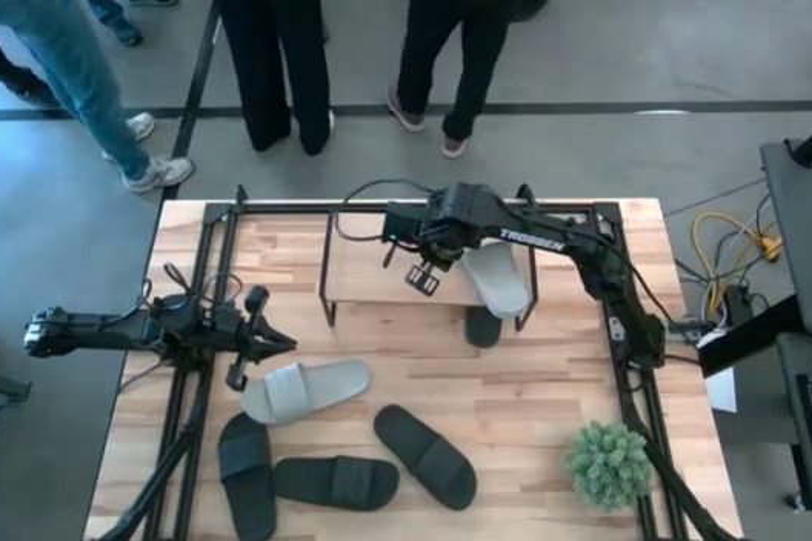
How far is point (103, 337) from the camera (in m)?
0.87
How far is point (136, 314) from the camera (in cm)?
86.7
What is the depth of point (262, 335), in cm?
88.0
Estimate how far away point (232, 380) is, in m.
0.81
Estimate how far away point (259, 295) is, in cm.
88.7
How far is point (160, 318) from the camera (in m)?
0.78
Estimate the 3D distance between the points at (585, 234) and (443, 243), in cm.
20.2
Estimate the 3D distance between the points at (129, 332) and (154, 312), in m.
0.11
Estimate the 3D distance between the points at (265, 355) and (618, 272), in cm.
60.6
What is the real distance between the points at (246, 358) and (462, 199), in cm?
46.5
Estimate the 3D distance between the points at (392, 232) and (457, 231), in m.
0.12
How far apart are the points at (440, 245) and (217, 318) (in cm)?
41.8
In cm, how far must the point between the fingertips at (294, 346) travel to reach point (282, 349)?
2.2
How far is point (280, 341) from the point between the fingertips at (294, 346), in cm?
2.7
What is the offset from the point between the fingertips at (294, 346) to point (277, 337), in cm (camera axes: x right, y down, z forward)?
-2.9, -1.7, -0.5
